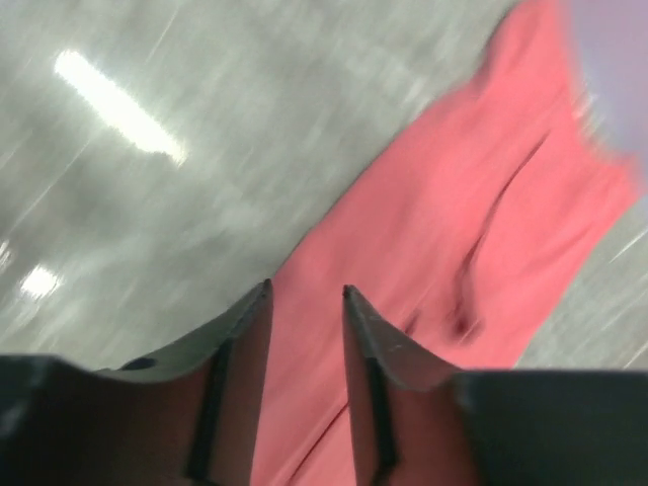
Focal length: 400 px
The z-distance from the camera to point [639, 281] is 451 millimetres.
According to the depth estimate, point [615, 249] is 422 millimetres from the camera.
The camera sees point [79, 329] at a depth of 229 millimetres.
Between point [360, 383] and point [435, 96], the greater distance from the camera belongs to point [435, 96].
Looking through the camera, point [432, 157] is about 307 millimetres away.
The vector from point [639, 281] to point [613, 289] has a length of 47 millimetres.
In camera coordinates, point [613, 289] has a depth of 434 millimetres.
